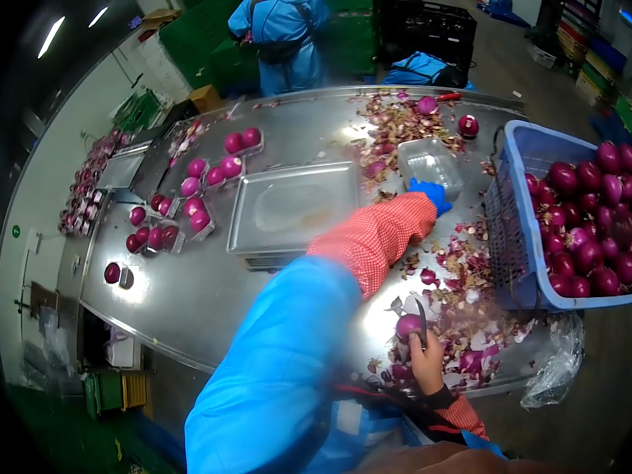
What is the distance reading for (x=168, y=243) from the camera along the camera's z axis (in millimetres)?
769

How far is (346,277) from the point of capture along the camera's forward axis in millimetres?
300

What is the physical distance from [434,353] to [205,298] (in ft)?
2.15

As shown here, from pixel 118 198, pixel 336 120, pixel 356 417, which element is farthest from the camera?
pixel 118 198

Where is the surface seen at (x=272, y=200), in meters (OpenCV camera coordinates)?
(-0.116, -0.095, 0.633)

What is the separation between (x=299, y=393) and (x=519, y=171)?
49.7cm

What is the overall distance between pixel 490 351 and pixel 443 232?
0.35 metres

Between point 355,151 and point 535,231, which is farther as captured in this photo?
point 355,151

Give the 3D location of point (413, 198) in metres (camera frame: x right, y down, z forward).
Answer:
(0.170, -0.069, 0.399)

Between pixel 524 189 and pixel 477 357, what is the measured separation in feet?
1.29

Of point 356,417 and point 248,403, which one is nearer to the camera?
point 248,403

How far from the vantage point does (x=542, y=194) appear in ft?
1.44

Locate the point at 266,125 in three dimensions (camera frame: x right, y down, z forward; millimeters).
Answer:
(-224, -477, 955)

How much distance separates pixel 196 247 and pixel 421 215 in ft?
2.36

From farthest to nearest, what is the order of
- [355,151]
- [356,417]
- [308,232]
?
[355,151] → [308,232] → [356,417]

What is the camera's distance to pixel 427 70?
1081 millimetres

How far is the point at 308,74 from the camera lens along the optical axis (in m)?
1.17

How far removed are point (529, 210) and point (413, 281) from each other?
34.2 centimetres

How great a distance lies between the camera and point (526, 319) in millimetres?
428

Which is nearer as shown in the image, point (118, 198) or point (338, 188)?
point (338, 188)

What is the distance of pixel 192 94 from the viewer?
6.307 feet

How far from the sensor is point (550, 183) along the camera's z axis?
404 millimetres

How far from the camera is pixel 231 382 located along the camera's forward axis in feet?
0.52
